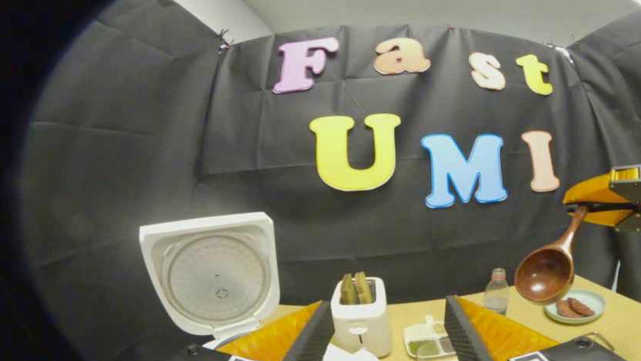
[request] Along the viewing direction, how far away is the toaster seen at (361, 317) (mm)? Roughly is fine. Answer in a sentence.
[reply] It's 452 mm away.
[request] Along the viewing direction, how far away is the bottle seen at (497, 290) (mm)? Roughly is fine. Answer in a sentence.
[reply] It's 390 mm away.
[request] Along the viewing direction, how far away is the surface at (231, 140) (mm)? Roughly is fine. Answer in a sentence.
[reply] It's 1029 mm away.
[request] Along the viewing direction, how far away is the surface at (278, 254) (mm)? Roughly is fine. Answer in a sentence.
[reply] It's 959 mm away.
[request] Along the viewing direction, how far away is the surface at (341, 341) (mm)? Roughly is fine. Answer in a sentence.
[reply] It's 468 mm away.
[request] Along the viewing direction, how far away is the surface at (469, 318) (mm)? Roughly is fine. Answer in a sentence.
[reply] It's 89 mm away.
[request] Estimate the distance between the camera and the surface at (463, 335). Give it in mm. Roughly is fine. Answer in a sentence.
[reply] It's roughly 79 mm from the lens.
